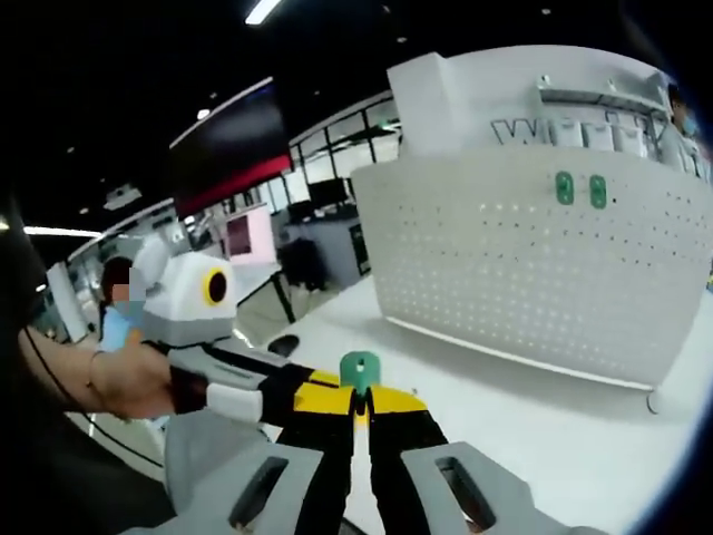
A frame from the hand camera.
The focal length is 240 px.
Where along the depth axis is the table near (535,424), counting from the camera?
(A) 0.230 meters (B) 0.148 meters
A
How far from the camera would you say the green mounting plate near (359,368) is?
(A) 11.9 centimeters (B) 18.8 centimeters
A
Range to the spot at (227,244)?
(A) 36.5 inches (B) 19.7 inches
A
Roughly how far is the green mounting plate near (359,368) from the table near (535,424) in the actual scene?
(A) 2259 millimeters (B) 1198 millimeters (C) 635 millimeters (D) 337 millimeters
D
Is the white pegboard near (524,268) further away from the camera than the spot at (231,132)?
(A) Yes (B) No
B
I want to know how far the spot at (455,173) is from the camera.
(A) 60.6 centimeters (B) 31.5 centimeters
B
